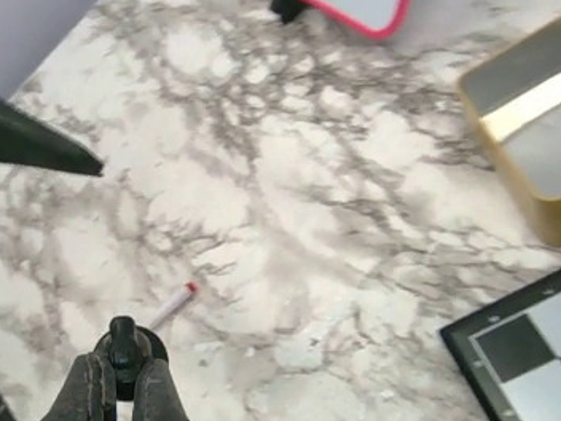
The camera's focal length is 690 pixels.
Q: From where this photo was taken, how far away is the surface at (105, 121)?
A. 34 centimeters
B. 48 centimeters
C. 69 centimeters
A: C
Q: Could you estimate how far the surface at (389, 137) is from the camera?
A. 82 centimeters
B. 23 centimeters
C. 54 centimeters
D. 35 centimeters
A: C
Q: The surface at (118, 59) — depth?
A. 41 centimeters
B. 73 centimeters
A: B
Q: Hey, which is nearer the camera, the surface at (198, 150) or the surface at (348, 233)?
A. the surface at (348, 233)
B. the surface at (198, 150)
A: A
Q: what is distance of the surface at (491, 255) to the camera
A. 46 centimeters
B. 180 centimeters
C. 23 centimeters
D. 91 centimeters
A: A
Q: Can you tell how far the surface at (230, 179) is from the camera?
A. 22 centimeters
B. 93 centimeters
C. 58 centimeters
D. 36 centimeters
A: C
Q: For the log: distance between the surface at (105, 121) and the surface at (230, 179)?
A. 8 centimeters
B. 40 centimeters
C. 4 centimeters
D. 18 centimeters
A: D
